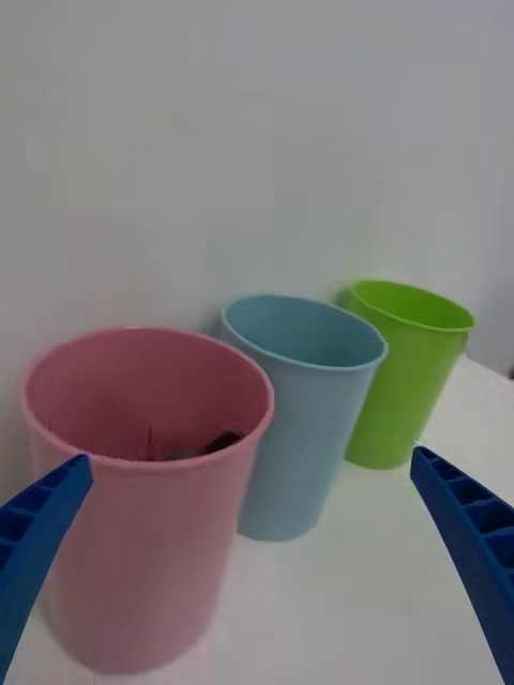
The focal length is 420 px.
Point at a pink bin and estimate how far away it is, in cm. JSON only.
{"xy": [140, 503], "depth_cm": 23.1}
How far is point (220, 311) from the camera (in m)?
0.453
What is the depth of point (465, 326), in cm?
53.2
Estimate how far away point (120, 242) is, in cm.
35.0
